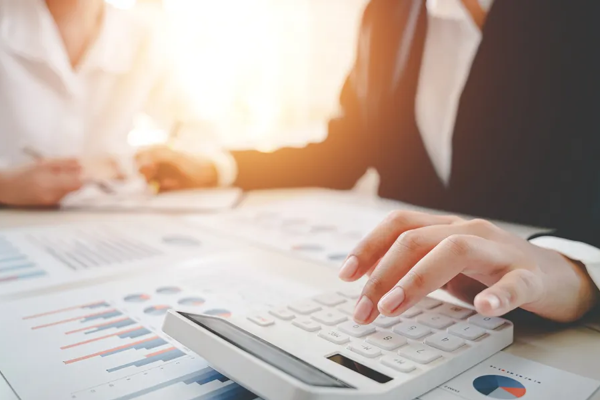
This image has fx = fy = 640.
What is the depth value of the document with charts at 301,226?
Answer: That's 0.569m.
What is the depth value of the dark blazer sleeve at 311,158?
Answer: That's 0.820m.
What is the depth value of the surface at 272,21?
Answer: That's 1.145m.
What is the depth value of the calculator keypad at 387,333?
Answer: That's 0.297m.
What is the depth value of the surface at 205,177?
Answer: That's 0.778m.
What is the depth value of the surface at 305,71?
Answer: That's 1.137m.
